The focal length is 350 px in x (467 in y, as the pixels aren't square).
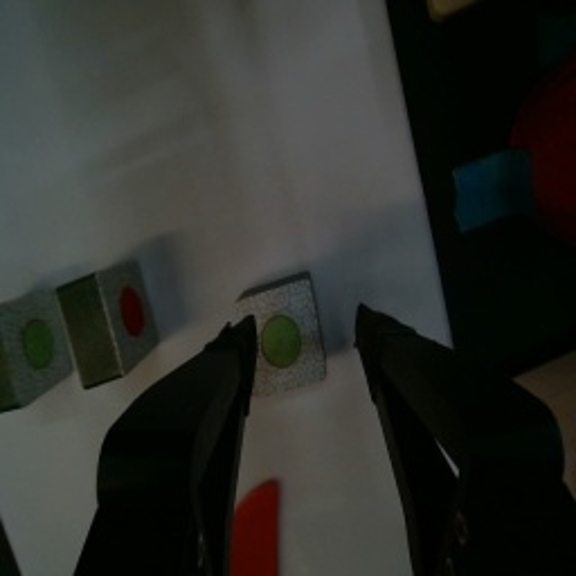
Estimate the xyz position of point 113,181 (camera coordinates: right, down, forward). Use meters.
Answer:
(-0.088, -0.041, 0.175)

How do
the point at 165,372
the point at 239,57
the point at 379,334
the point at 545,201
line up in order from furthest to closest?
the point at 165,372 > the point at 239,57 > the point at 545,201 > the point at 379,334

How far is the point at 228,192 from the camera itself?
0.173m

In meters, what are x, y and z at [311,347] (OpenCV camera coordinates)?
(0.010, 0.021, 0.169)

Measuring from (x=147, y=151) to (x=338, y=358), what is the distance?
0.403 ft

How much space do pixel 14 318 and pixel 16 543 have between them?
11.9 cm

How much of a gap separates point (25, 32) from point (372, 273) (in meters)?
0.188

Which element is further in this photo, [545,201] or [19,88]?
[19,88]

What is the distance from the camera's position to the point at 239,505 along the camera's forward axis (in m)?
0.195

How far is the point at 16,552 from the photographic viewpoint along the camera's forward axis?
0.688 feet

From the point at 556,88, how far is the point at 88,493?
271mm

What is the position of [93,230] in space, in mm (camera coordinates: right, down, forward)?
(-101, -22, 179)

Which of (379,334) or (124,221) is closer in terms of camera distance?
(379,334)

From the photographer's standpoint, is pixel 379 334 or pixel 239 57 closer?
pixel 379 334

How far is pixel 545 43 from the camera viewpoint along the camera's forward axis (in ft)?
0.512

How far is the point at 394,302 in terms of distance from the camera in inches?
6.92

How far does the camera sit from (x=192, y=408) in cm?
8.2

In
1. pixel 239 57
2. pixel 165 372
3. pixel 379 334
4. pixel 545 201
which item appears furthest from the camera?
pixel 165 372

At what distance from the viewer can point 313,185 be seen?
17.0 cm

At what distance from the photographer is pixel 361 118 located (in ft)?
0.539

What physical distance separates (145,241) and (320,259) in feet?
0.293

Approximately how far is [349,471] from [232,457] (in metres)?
0.100

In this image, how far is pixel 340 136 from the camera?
0.166m
